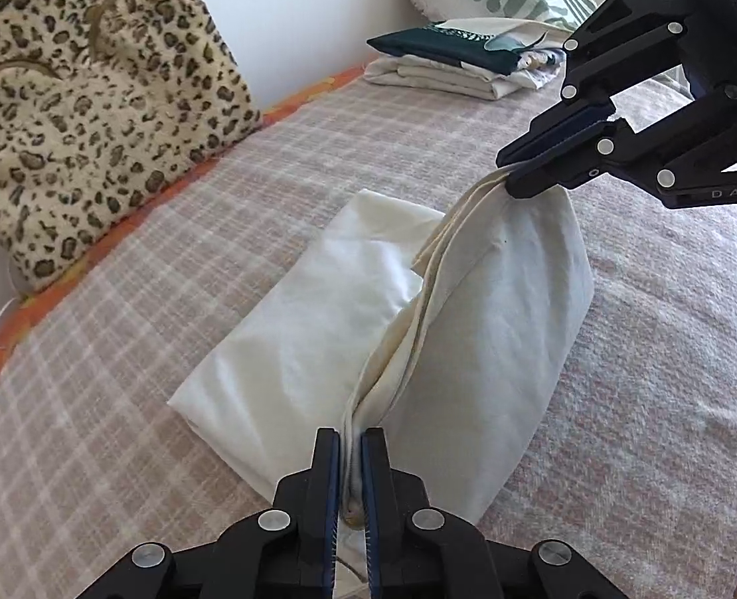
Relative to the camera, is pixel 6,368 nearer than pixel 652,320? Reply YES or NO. NO
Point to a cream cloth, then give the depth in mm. 305,319, 242mm
